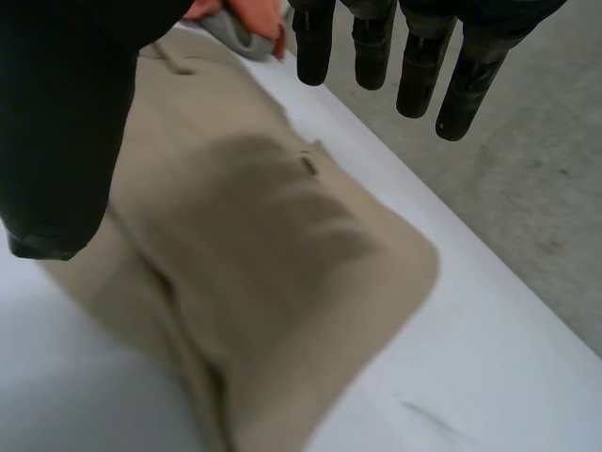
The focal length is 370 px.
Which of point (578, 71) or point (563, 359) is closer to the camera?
point (563, 359)

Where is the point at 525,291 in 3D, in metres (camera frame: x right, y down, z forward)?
(0.368, 0.111, 0.594)

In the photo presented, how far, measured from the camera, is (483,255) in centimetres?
59.3

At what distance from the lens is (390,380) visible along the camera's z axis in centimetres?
22.8

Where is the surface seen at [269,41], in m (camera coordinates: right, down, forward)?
(-0.046, -0.295, 0.602)

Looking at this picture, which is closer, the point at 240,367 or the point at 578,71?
the point at 240,367

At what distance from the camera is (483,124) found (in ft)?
2.167

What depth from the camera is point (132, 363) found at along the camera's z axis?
0.490 ft

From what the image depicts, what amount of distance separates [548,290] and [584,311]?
0.179 ft

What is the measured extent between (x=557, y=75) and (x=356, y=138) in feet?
1.092

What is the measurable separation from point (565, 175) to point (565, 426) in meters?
0.417

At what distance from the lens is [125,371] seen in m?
0.146

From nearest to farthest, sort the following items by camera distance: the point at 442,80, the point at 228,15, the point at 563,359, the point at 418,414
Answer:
the point at 418,414, the point at 563,359, the point at 228,15, the point at 442,80

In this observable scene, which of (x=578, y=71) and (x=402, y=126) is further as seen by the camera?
(x=402, y=126)

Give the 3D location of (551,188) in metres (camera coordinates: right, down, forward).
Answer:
(0.416, -0.056, 0.601)

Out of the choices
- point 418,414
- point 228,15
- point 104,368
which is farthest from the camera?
point 228,15

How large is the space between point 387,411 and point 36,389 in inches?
6.66

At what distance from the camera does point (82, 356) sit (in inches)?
5.49

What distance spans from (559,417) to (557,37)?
1.872ft

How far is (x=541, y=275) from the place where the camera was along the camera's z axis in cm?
61.4

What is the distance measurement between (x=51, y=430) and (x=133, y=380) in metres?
0.030

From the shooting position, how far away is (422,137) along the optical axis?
72.8 centimetres

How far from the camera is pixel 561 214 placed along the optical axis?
23.41 inches
